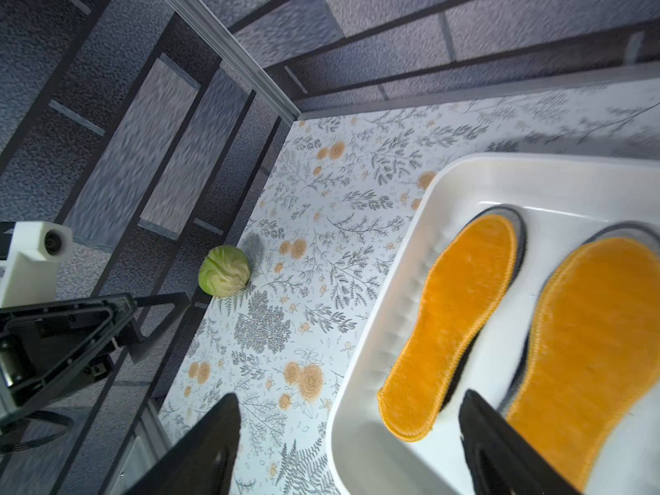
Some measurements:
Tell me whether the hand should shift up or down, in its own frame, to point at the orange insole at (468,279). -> down
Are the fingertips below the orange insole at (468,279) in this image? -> yes
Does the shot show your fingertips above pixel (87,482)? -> yes
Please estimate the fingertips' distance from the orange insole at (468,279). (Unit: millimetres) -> about 236 millimeters
